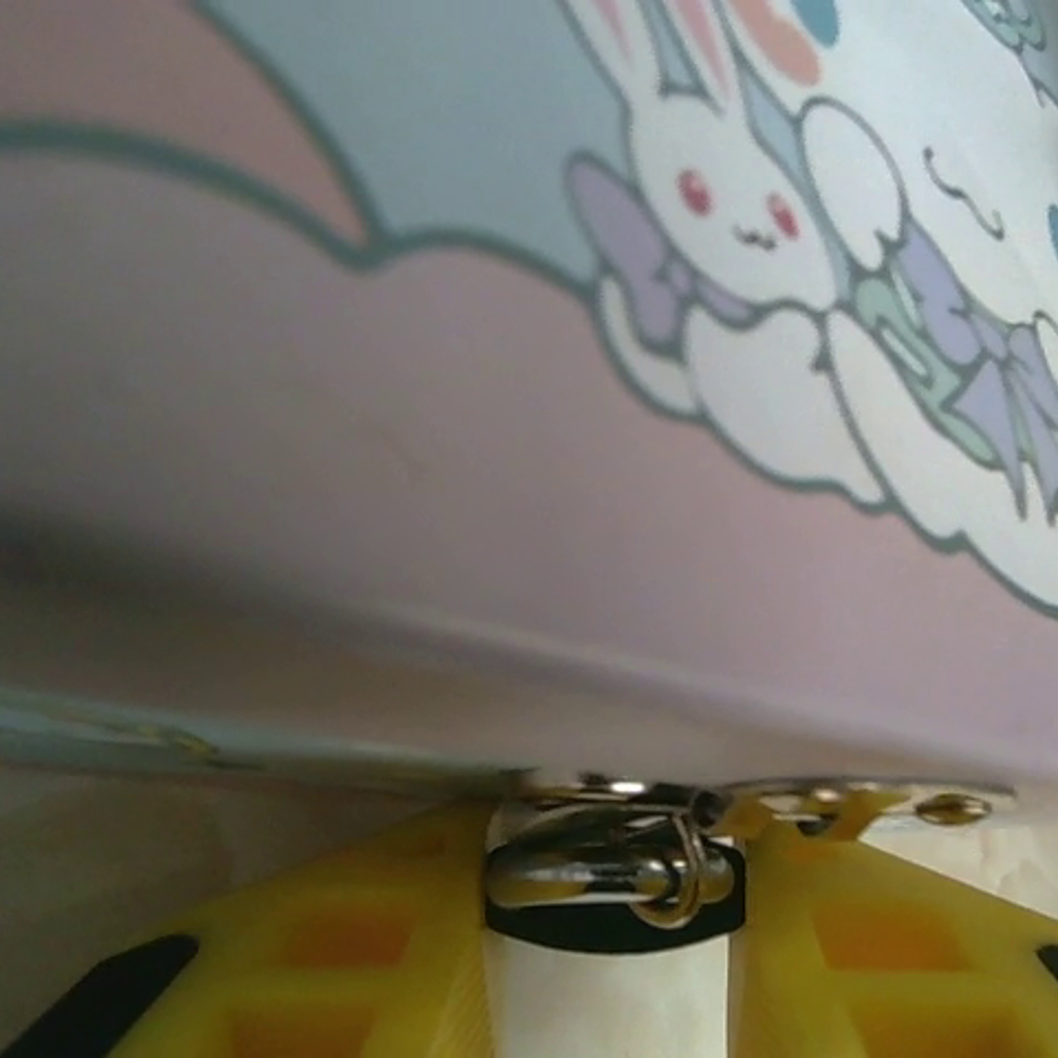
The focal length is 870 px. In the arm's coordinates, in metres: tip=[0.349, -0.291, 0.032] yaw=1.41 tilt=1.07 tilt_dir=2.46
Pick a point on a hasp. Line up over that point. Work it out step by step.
Hasp: pixel (862, 803)
Spot straight below the gripper: (614, 852)
Error right in the image ≈ -0.005 m, ignoring height (the point only appears right of the landing spot because of the viewpoint)
Error up in the image ≈ 0.002 m
Image right, in the arm's axes = (cos(yaw), sin(yaw)) = (cos(1.41), sin(1.41)) = (0.160, 0.987)
Image up, in the arm's axes = (-sin(yaw), cos(yaw)) = (-0.987, 0.160)
Move = error right * image right + error up * image up = -0.005 * (0.160, 0.987) + 0.002 * (-0.987, 0.160) = (-0.003, -0.005) m
New position = tip + move = (0.349, -0.291) + (-0.003, -0.005) = (0.346, -0.296) m
Length of the move = sqrt((-0.003)^2 + (-0.005)^2) = 0.006 m
Lined up before moving (within 0.02 m)? 0.006 < 0.02, so yes
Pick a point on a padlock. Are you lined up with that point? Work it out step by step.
Padlock: pixel (585, 865)
Spot straight below the gripper: (614, 852)
Error right in the image ≈ -0.018 m
Error up in the image ≈ -0.002 m
Image right, in the arm's axes = (cos(yaw), sin(yaw)) = (cos(1.41), sin(1.41)) = (0.160, 0.987)
Image up, in the arm's axes = (-sin(yaw), cos(yaw)) = (-0.987, 0.160)
Move = error right * image right + error up * image up = -0.018 * (0.160, 0.987) + (-0.002) * (-0.987, 0.160) = (-0.001, -0.018) m
New position = tip + move = (0.349, -0.291) + (-0.001, -0.018) = (0.348, -0.309) m
Length of the move = sqrt((-0.001)^2 + (-0.018)^2) = 0.018 m
Lined up (within 0.02 m)? 0.018 < 0.02, so yes
